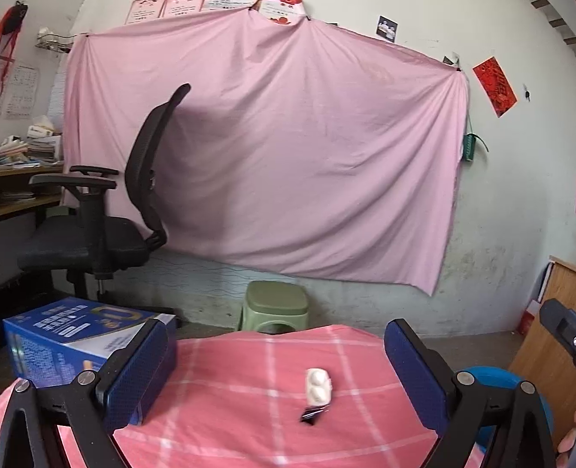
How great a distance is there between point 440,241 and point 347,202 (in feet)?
1.600

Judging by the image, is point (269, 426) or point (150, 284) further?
point (150, 284)

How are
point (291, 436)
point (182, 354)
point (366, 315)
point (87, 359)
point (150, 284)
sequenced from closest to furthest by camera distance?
1. point (87, 359)
2. point (291, 436)
3. point (182, 354)
4. point (150, 284)
5. point (366, 315)

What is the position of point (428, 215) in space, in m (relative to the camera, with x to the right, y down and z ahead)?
(0.646, -0.091, 1.088)

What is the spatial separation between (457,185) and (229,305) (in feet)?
4.126

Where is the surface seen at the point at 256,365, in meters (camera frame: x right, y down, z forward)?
(-0.038, 0.168, 0.306)

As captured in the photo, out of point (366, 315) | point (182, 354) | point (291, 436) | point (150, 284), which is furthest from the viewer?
point (366, 315)

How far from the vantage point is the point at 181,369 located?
28.1 centimetres

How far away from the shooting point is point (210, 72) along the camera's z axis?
34.74 inches

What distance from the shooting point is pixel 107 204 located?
93.3cm

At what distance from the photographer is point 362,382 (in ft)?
0.969

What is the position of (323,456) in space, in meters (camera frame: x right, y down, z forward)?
(0.037, 0.203, 0.176)

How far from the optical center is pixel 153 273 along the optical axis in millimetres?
1085

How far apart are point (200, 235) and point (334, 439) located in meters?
0.937

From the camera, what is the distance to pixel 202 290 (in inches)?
44.20

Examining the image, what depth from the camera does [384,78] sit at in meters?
0.946

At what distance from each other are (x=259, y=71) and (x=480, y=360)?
1.847 m

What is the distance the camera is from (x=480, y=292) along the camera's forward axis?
4.159ft

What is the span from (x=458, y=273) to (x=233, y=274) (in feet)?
3.884

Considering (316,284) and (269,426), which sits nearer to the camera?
(269,426)

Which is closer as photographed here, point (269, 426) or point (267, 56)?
point (269, 426)

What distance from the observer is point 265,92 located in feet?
3.061

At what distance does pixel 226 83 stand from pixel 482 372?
47.39 inches
